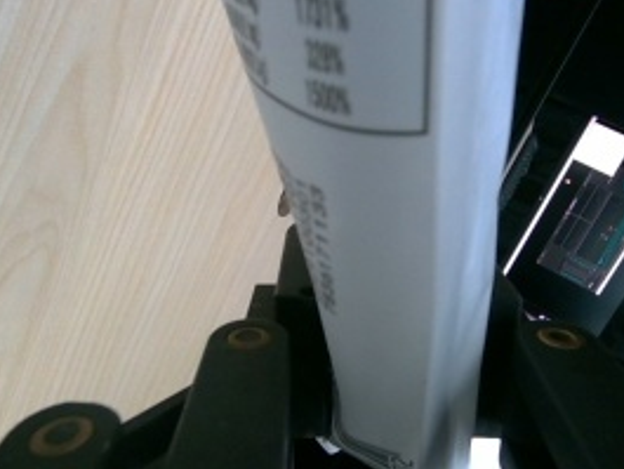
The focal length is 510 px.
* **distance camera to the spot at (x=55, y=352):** 29 cm
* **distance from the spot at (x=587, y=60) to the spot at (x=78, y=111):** 171 cm
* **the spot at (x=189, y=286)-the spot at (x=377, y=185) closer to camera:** The spot at (x=377, y=185)
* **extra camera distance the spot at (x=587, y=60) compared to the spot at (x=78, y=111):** 133 cm
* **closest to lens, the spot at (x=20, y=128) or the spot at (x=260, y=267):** The spot at (x=20, y=128)
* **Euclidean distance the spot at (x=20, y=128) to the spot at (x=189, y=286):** 20 cm
